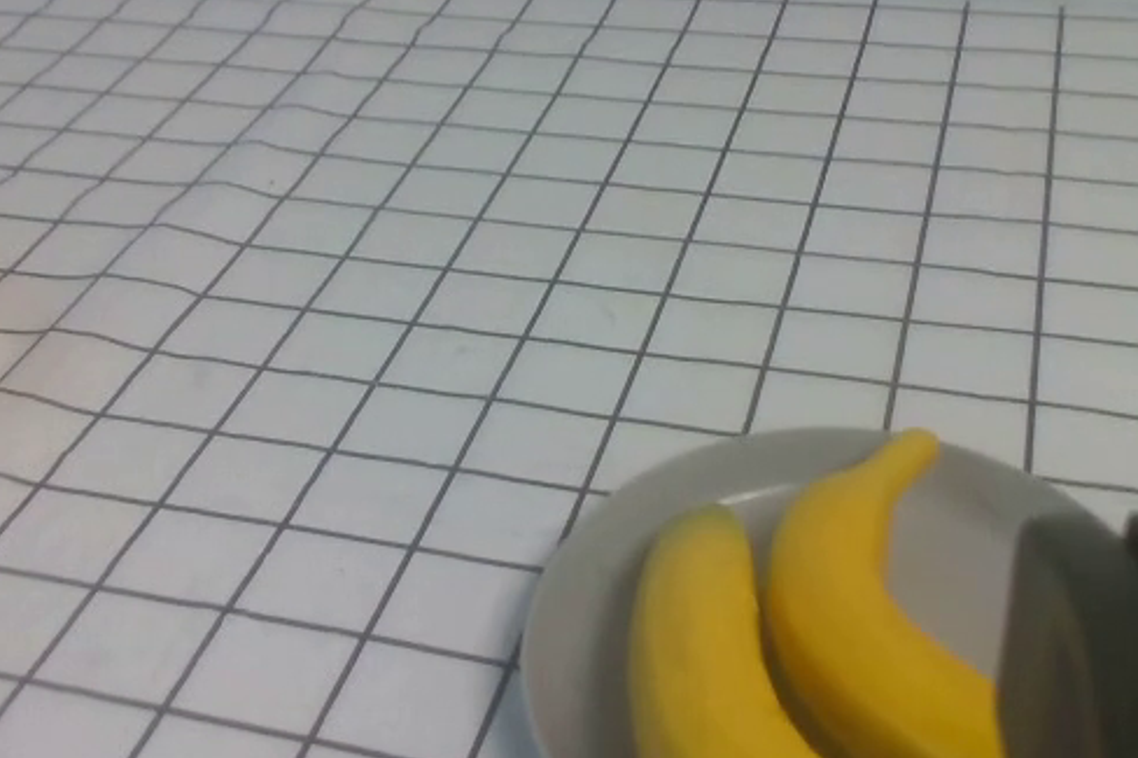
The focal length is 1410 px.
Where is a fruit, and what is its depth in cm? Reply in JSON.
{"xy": [898, 705], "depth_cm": 36.9}
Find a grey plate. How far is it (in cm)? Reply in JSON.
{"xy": [961, 518], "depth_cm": 47.4}
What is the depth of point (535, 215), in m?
0.668
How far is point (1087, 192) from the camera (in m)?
0.648
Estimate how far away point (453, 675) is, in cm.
44.1
